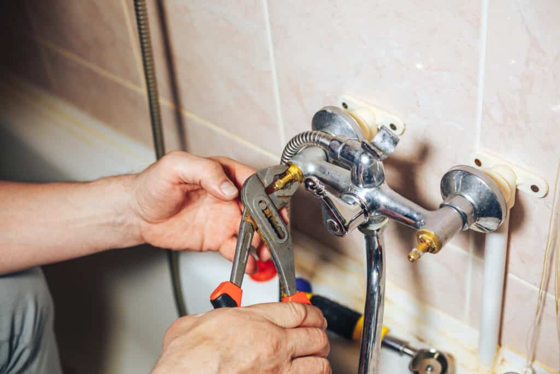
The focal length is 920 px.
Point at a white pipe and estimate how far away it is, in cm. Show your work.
Location: (495, 270)
Endpoints: (486, 367), (505, 167)
Apparent size = √((505 − 486)² + (367 − 167)²) = 201 px
Real size ≈ 18.0 cm
Depth = focal length × real size / apparent size = 920 × 18.0 / 201 = 82.4 cm
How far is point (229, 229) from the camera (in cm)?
95.4
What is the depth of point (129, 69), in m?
1.16
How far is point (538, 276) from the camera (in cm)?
82.4
